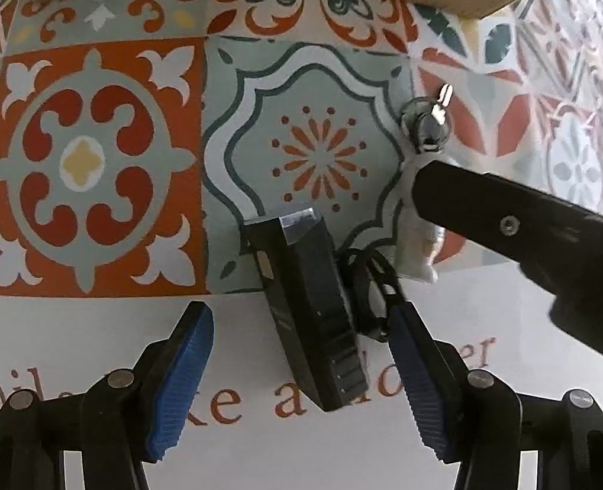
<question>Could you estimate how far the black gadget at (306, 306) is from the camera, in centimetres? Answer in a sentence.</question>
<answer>Looking through the camera, the black gadget at (306, 306) is about 11.2 cm away.</answer>
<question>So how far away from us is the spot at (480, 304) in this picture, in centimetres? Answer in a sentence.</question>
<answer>The range from the camera to the spot at (480, 304) is 16.6 cm.</answer>
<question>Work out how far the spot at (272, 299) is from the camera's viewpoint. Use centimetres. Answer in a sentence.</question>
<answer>Looking through the camera, the spot at (272, 299) is about 12.4 cm away.</answer>
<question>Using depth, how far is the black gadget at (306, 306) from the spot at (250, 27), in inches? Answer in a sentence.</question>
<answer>The actual distance between the black gadget at (306, 306) and the spot at (250, 27) is close to 4.4 in.</answer>
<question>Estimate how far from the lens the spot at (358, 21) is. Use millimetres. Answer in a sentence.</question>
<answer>The camera is separated from the spot at (358, 21) by 142 mm.</answer>
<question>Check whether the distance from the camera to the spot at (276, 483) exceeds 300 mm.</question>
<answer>no</answer>
